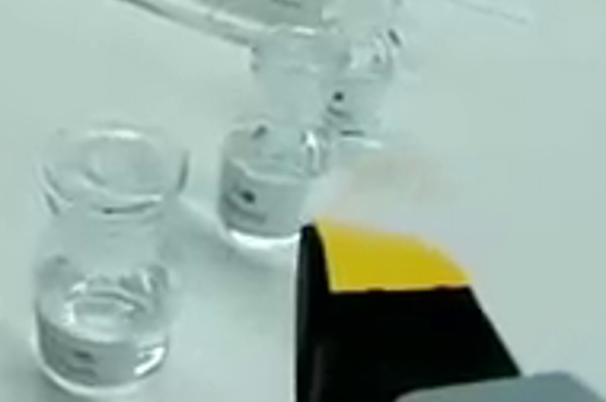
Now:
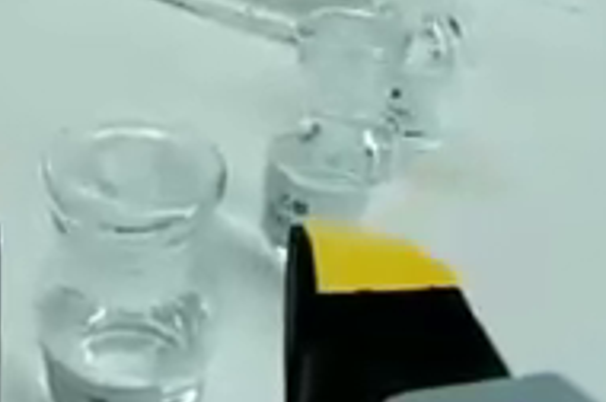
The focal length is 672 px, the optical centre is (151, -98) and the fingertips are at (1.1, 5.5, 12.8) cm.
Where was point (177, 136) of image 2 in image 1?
[151, 138]
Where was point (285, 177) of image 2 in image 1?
[238, 169]
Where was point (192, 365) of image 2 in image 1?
[159, 325]
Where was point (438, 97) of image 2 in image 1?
[379, 100]
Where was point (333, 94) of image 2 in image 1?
[278, 102]
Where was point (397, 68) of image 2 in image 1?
[340, 74]
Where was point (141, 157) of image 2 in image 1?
[122, 156]
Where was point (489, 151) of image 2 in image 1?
[431, 152]
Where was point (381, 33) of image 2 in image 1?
[322, 51]
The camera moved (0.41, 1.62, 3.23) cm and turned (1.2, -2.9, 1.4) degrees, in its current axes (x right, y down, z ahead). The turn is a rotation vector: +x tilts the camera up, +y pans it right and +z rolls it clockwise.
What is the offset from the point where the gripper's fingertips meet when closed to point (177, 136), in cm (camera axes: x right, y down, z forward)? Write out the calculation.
Same point in image 1: (151, 138)
Lens distortion: too large to triangulate
Depth: about 14.2 cm
Right of the camera: about 0.6 cm
Down from the camera: about 5.2 cm
Offset = (right, down, depth) - fingertips = (0.6, 5.2, 14.2) - (1.1, 5.5, 12.8) = (-0.5, -0.3, 1.4) cm
Is that point where the fingertips would close? maybe
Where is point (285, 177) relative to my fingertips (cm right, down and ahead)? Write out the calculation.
Same point in image 1: (238, 169)
Lens distortion: too large to triangulate
Depth: about 20.2 cm
Right of the camera: about 4.3 cm
Down from the camera: about 8.9 cm
Offset = (right, down, depth) - fingertips = (4.3, 8.9, 20.2) - (1.1, 5.5, 12.8) = (3.2, 3.4, 7.4) cm
Is that point where the fingertips would close? no
